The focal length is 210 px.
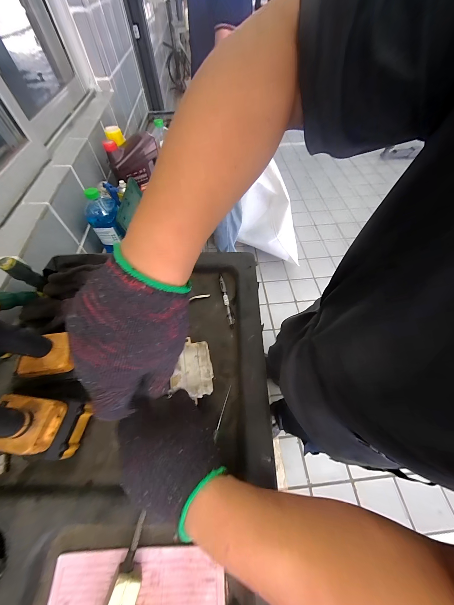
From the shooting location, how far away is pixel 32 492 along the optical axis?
0.294 metres

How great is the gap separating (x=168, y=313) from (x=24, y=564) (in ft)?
1.217

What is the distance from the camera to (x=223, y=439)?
1.080ft

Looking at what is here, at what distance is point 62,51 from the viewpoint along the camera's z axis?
907mm

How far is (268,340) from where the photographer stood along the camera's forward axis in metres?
1.446

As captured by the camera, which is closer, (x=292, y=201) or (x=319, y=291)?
(x=319, y=291)

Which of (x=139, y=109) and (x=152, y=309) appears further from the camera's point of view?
(x=139, y=109)

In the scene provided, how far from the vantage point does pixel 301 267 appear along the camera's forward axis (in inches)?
67.84

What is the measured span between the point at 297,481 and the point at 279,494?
1094 mm

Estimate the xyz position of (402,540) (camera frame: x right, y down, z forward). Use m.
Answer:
(0.153, 0.207, 0.187)

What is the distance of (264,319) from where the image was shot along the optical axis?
58.73 inches

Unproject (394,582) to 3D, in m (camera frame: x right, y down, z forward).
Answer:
(0.128, 0.214, 0.164)

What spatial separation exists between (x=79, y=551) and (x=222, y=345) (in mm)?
333

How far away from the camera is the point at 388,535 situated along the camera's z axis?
18.9 centimetres

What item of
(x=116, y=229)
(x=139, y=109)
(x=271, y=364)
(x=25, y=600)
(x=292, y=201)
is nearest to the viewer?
(x=25, y=600)

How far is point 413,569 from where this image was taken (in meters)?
0.168

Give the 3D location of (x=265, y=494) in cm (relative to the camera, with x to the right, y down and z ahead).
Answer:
(3.8, 19.3, 21.6)

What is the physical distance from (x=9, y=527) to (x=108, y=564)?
132mm

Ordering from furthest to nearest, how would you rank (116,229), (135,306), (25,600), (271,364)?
1. (271,364)
2. (116,229)
3. (25,600)
4. (135,306)

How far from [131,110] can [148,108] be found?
13.8 centimetres

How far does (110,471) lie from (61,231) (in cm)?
66.8

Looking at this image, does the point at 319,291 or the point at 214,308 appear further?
the point at 319,291

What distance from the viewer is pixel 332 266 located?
5.712 feet
